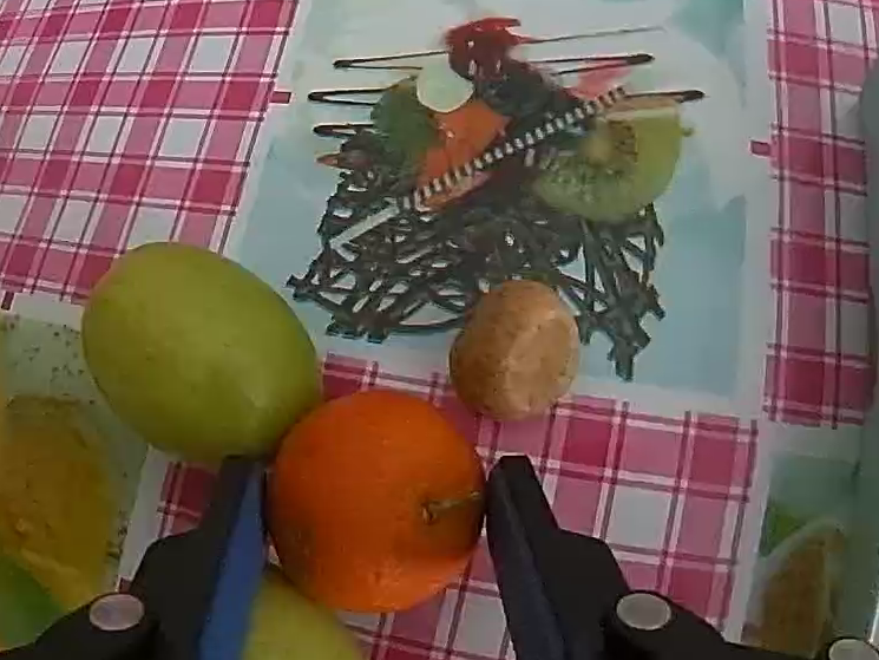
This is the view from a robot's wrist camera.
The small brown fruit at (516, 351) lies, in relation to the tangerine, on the right side of it in the image.
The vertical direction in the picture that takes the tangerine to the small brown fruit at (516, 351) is up.
